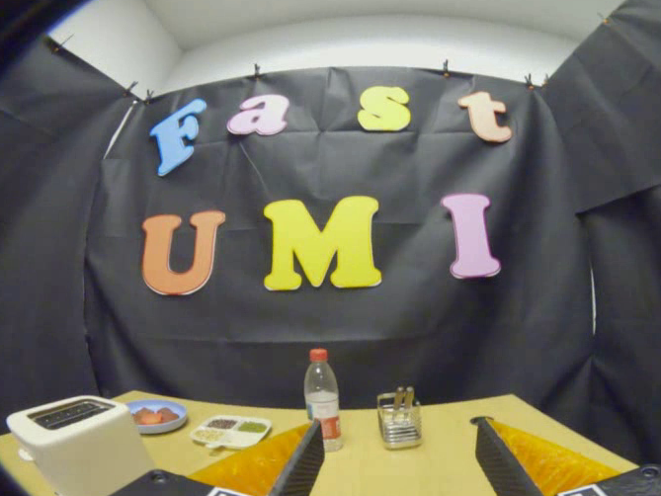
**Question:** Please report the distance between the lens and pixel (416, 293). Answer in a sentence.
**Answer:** Pixel (416, 293) has a depth from the camera of 914 mm.

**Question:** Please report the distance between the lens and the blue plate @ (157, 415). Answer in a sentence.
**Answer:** The blue plate @ (157, 415) has a depth from the camera of 589 mm.

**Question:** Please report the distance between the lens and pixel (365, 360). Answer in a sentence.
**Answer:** Pixel (365, 360) has a depth from the camera of 878 mm.

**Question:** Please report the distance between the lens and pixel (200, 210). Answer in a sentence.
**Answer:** Pixel (200, 210) has a depth from the camera of 1041 mm.

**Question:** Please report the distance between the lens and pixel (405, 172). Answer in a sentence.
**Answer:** Pixel (405, 172) has a depth from the camera of 1024 mm.

